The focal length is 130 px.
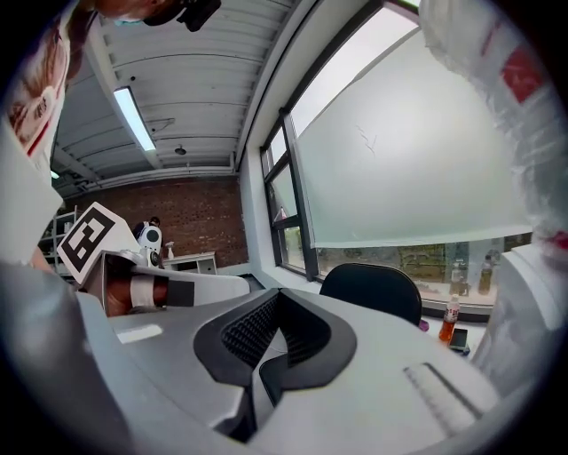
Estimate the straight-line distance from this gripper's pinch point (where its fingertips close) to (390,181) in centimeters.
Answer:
88.4

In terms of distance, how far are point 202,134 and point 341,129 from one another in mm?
2259

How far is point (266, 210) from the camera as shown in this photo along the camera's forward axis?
2184mm

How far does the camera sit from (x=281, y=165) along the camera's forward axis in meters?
1.721

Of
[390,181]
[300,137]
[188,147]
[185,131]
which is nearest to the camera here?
[390,181]

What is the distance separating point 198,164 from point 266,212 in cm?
209.7

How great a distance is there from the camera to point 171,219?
7.755 ft

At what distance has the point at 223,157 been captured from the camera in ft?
8.890

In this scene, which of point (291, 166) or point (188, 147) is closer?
point (291, 166)

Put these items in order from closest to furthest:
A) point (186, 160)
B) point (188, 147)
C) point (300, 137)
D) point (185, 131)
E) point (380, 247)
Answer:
point (380, 247) → point (300, 137) → point (185, 131) → point (188, 147) → point (186, 160)

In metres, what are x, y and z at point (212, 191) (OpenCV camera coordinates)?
(-1.563, -0.729, 2.790)

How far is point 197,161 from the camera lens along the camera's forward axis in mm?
2578

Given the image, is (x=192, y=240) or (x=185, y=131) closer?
(x=185, y=131)

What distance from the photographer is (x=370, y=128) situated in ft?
2.171

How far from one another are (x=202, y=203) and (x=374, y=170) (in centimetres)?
304.1

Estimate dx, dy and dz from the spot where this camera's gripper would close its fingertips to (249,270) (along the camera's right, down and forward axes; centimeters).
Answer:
(-73.0, 102.7, 284.5)

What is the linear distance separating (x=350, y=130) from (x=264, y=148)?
1.778 metres

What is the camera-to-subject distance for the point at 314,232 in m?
1.361

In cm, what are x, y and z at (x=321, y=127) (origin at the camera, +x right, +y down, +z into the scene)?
(36.2, -87.1, 103.4)

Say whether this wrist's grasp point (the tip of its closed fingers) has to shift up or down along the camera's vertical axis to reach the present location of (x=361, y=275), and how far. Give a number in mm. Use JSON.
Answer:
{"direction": "down", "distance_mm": 140}

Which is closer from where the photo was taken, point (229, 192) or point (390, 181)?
point (390, 181)

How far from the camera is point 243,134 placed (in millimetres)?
1916

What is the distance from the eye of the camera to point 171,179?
7.888ft

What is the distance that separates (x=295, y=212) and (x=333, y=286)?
1.207 metres

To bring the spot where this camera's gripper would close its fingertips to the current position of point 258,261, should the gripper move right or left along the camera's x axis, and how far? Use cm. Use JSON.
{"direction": "left", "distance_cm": 37.5}

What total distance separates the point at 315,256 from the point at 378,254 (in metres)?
0.652

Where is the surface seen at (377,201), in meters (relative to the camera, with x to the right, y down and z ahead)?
(0.602, -0.141, 0.732)
